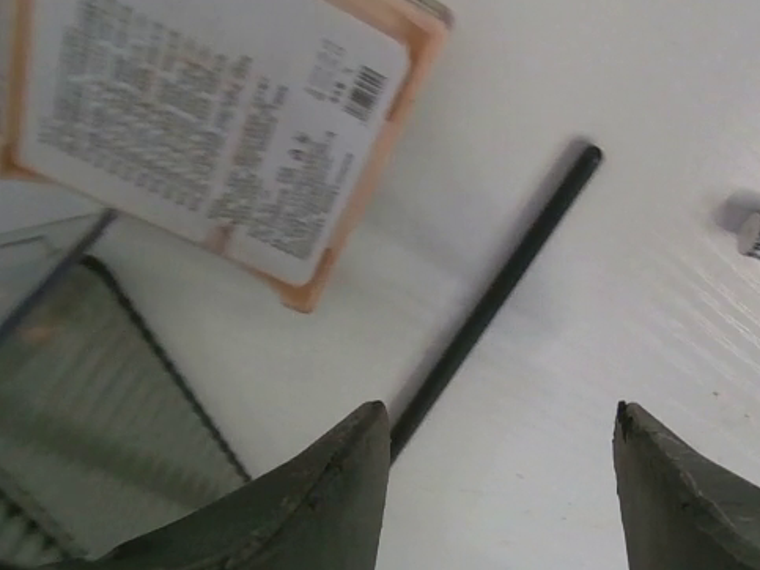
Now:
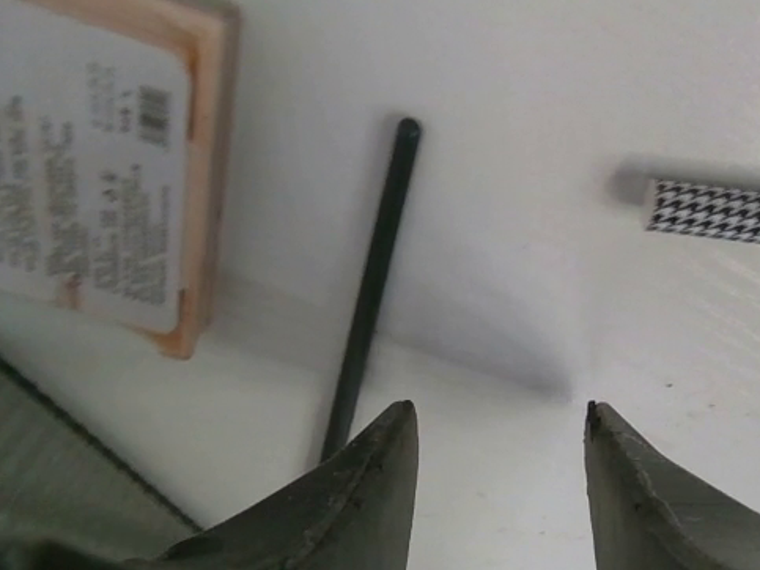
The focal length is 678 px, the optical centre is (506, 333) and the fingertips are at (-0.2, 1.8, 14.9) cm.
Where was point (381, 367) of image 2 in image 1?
[482, 350]
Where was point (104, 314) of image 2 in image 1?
[245, 260]
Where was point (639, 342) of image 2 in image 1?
[702, 352]
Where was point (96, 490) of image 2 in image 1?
[172, 435]
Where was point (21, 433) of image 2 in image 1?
[121, 371]
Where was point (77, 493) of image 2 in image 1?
[153, 437]
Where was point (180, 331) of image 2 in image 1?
[311, 286]
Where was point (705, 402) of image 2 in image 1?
[742, 412]
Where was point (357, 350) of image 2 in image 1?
[471, 332]
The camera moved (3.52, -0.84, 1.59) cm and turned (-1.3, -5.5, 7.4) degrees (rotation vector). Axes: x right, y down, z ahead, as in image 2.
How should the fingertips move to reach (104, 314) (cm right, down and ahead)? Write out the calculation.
Same point in image 1: (245, 260)
Lens distortion: small
Corrected for the turn = (245, 260) rotated by (1.3, 5.5, -7.4) degrees = (309, 276)
Parallax in x = 309 - 104 = 205 px
Pixels from centre = 309 - 506 = -197 px
Depth = (focal length * move right - pixels from centre * move ahead) / parallax = (678 * 3.52 - (-197) * 1.59) / 205 = (2386.56 - (-313.23)) / 205 = 2699.79 / 205 = 13.2 cm
Right of the camera = (x - centre x) * depth / focal length = (104 - 506) * 13.2 / 678 = -7.8 cm
Down from the camera = (y - centre y) * depth / focal length = (314 - 333) * 13.2 / 678 = -0.4 cm
From the fingertips = (right, down, depth) - fingertips = (-7.8, -0.4, 13.2) - (-0.2, 1.8, 14.9) = (-7.6, -2.2, -1.7) cm
Between the fingers? no
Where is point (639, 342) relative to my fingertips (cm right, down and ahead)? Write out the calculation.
Same point in image 1: (702, 352)
Lens distortion: small
Corrected for the turn = (702, 352) rotated by (1.3, 5.5, -7.4) degrees = (774, 306)
Parallax in x = 774 - 639 = 135 px
Pixels from centre = 774 - 506 = 268 px
Depth = (focal length * move right - pixels from centre * move ahead) / parallax = (678 * 3.52 - 268 * 1.59) / 135 = (2386.56 - 426.12) / 135 = 1960.44 / 135 = 14.5 cm
Right of the camera = (x - centre x) * depth / focal length = (639 - 506) * 14.5 / 678 = 2.8 cm
Down from the camera = (y - centre y) * depth / focal length = (342 - 333) * 14.5 / 678 = 0.2 cm
From the fingertips = (right, down, depth) - fingertips = (2.8, 0.2, 14.5) - (-0.2, 1.8, 14.9) = (3.0, -1.6, -0.4) cm
Between the fingers? maybe
